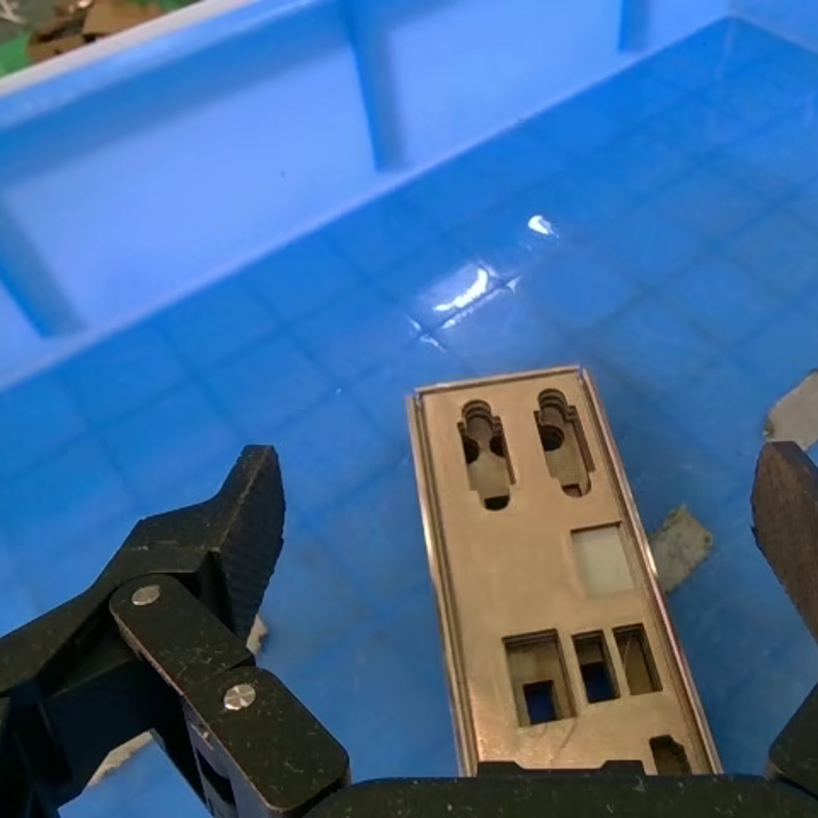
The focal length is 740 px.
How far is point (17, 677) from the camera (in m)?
0.090
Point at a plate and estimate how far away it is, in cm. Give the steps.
Location: (541, 563)
Edges: (437, 598), (652, 566)
Size in the image = √((652 − 437)² + (598 − 566)²) = 217 px
Actual size ≈ 4.6 cm
Depth = focal length × actual size ÷ size in the image = 740 × 4.6 ÷ 217 = 15.7 cm
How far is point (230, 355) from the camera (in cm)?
21.7
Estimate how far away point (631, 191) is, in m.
0.256
